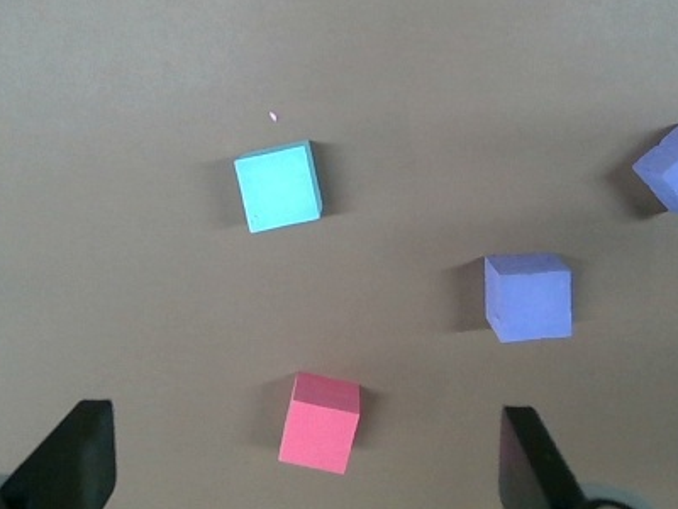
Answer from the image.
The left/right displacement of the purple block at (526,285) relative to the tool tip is six inches to the right.
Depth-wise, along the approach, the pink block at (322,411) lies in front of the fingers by sixteen inches.
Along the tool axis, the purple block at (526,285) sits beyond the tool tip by fifteen inches.
